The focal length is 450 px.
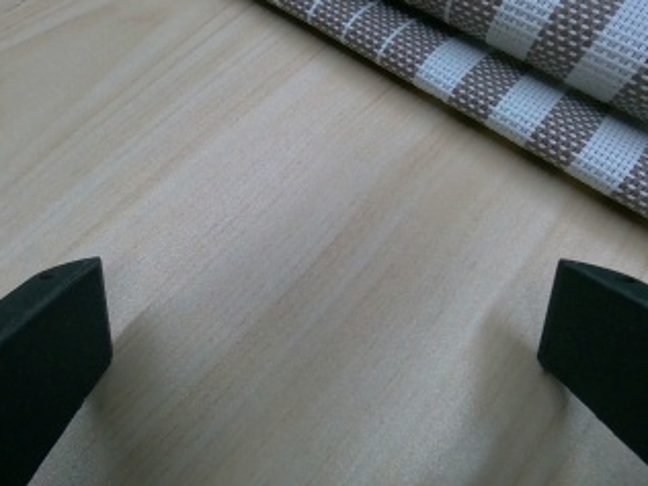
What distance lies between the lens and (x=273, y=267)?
0.107 meters

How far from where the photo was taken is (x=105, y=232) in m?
0.107

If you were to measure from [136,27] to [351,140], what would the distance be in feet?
0.270

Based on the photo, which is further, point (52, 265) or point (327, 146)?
point (327, 146)

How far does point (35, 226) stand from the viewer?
107mm

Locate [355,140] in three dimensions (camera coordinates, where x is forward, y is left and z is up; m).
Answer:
(0.126, -0.009, 0.029)

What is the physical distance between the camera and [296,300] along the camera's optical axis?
0.341ft

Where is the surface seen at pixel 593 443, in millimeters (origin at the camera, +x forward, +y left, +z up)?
(95, -55, -41)

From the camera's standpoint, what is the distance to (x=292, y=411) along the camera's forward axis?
0.305 ft

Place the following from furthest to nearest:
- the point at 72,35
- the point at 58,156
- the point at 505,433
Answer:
the point at 72,35
the point at 58,156
the point at 505,433

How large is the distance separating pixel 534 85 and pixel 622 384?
0.263 ft

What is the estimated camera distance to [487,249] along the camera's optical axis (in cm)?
11.4

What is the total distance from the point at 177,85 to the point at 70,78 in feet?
0.109

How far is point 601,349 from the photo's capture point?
0.258ft

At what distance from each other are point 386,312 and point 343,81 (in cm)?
7.3

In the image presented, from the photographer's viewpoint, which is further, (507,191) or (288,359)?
(507,191)

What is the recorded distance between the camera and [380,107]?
0.434ft

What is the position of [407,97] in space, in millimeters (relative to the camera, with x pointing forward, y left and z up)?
(135, -24, 43)

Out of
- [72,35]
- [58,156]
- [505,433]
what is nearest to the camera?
[505,433]

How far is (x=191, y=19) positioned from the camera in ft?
0.473

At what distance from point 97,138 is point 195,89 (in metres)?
0.032

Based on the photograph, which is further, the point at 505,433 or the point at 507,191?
the point at 507,191

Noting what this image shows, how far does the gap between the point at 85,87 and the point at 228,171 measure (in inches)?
2.16
